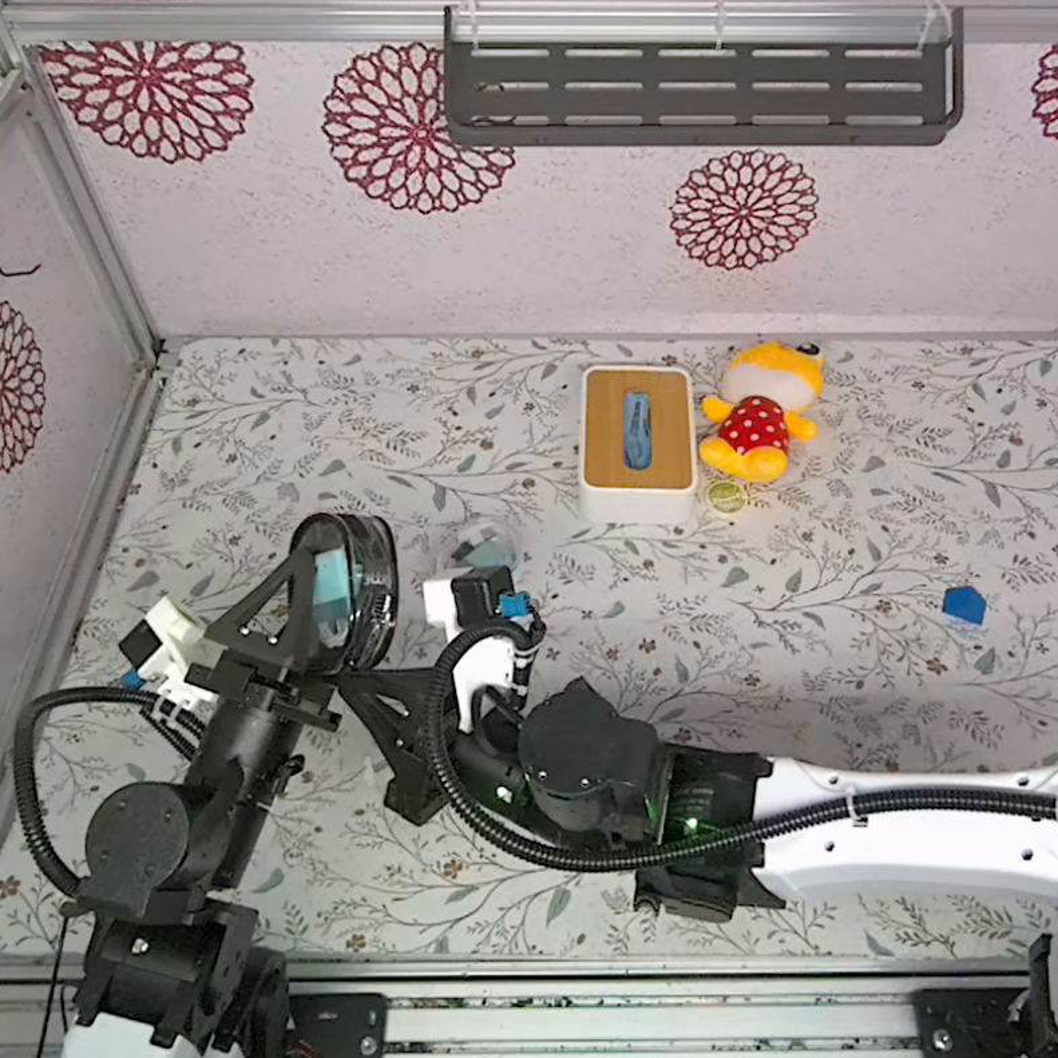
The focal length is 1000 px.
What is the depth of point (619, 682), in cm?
95.2
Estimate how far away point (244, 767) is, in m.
0.617
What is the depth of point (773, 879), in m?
0.523
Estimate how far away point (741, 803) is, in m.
0.541
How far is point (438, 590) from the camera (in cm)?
59.1
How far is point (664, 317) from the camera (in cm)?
126.4
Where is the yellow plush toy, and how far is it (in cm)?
(760, 413), 108.4 cm
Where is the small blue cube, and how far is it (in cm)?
(963, 601), 100.7 cm
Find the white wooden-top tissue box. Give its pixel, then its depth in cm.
(640, 421), 111.1 cm
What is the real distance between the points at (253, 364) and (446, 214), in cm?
30.7
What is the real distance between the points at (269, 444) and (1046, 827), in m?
0.903
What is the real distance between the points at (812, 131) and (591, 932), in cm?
74.1
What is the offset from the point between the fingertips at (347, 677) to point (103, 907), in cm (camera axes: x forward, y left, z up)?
-13.0, 9.8, -8.9
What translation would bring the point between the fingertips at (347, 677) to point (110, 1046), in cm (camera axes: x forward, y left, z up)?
-10.5, 10.6, -17.7
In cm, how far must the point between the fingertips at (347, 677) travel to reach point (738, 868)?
27.9
